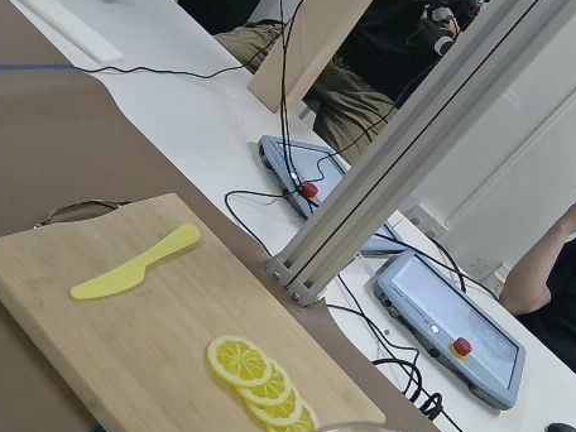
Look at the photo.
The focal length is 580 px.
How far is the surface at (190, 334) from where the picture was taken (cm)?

50.9

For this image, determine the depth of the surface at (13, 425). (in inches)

15.3

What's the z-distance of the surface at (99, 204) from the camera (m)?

0.590

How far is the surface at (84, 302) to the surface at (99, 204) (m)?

0.148

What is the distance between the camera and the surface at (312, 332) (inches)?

24.4

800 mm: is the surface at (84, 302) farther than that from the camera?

No.

